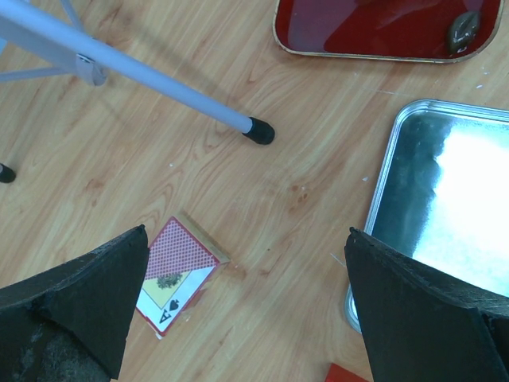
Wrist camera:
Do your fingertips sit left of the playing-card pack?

no

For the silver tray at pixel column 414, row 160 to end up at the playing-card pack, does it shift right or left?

left

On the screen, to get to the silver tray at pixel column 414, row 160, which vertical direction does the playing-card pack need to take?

up

